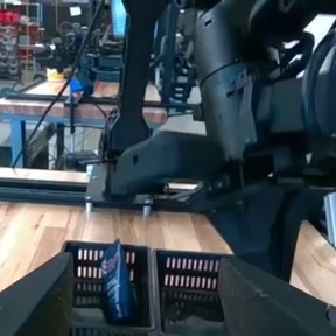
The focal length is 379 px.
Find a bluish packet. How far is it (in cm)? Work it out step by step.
Location: (116, 280)
Endpoints: (102, 284), (131, 282)
Span in pixels = √((131 − 102)² + (284 − 282)²) = 29 px
True span ≈ 3.4 cm
Distance from the camera = focal length × true span / span in pixels = 379 × 3.4 / 29 = 44.4 cm
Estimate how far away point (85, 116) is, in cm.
165.6
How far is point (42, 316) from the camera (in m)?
0.074
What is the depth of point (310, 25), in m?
0.228
